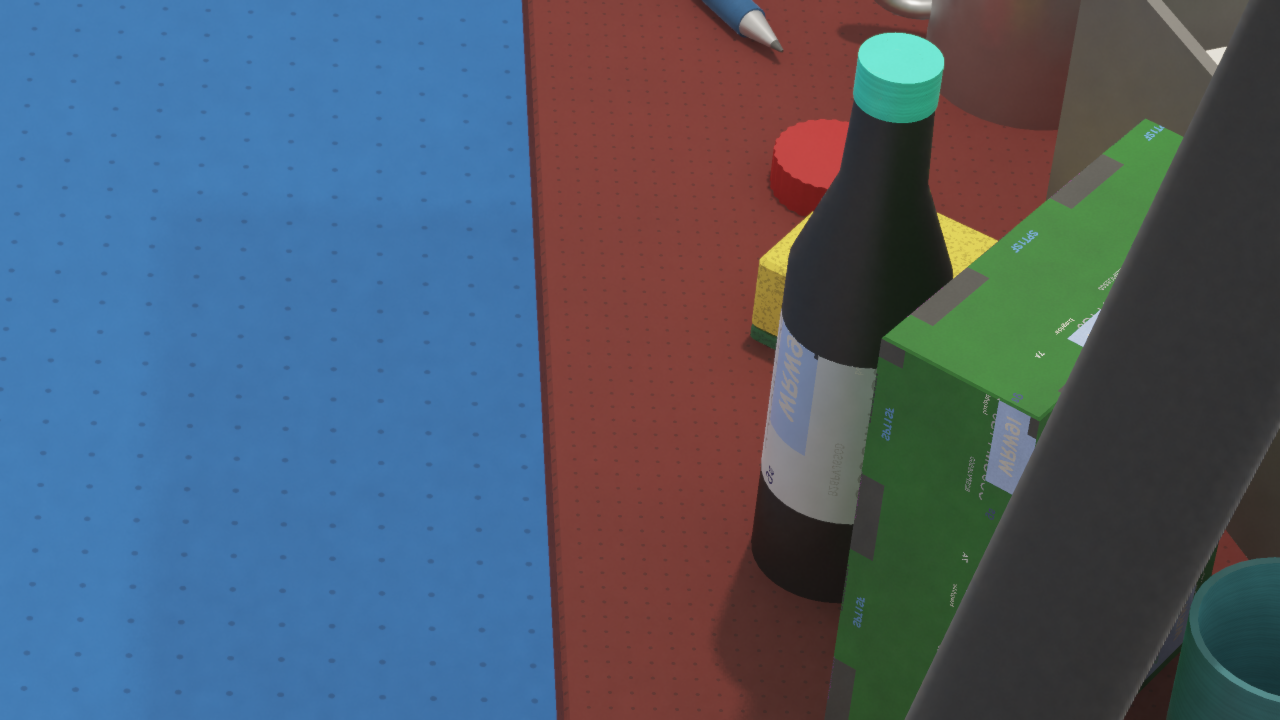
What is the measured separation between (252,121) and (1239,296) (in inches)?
90.50

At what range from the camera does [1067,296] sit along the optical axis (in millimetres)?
1493

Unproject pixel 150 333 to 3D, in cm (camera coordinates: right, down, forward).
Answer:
(-34.6, -1.9, 316.0)

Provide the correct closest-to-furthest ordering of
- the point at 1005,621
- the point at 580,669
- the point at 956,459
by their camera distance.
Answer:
the point at 1005,621, the point at 956,459, the point at 580,669

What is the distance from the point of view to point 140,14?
3.454 metres

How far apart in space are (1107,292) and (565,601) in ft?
0.908

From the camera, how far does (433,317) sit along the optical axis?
3.199 meters

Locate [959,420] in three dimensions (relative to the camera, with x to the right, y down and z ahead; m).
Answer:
(0.105, 0.020, 1.465)

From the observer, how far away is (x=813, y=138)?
1.876m

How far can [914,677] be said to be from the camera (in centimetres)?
154.0

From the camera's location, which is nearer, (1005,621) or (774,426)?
(1005,621)

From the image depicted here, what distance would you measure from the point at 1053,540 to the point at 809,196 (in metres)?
0.676

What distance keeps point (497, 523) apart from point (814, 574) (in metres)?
1.372

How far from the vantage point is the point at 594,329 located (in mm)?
1794

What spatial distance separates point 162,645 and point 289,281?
39.0 centimetres

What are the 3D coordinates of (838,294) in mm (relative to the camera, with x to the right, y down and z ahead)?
(71, -23, 1593)

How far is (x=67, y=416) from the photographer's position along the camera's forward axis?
10.118 feet

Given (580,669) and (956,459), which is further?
(580,669)

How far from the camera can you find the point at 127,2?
3464mm

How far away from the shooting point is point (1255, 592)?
1.587m

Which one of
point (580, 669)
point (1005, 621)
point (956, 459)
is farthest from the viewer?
point (580, 669)

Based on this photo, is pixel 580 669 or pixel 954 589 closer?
pixel 954 589

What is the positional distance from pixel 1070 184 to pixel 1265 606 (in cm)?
17.4
